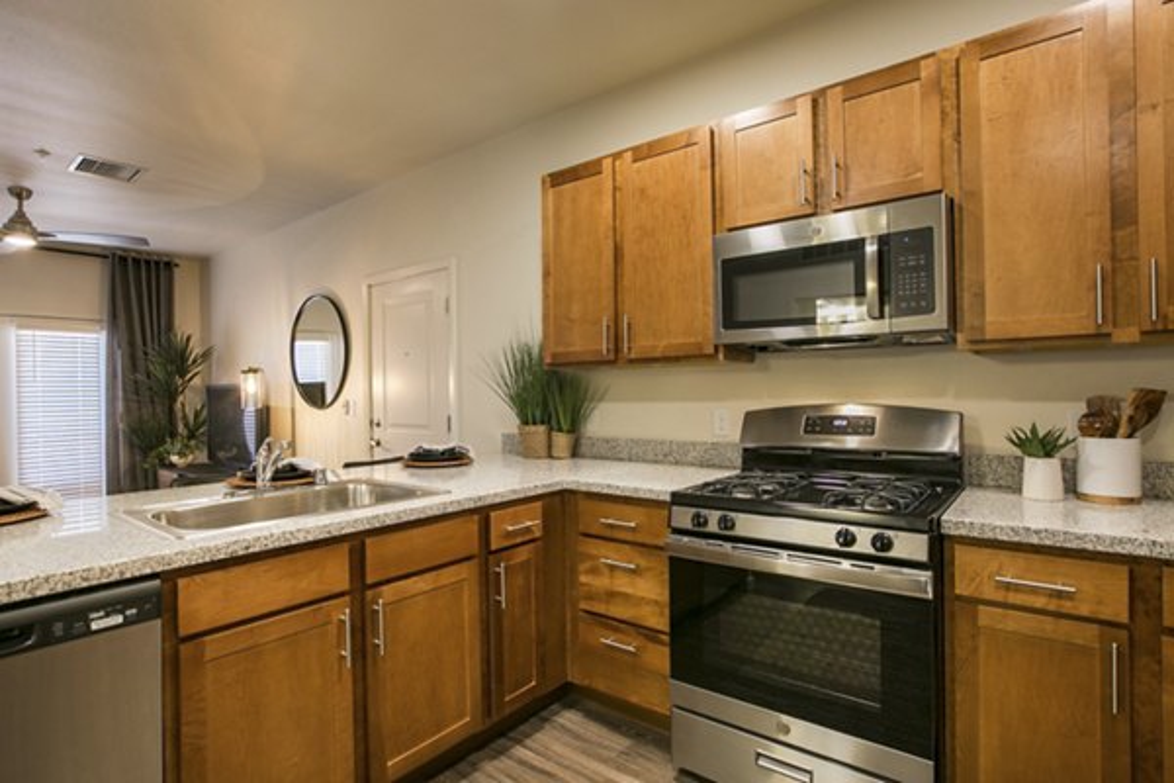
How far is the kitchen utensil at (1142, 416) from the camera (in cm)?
166.6
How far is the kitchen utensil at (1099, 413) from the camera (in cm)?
172.9
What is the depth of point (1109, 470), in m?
1.658
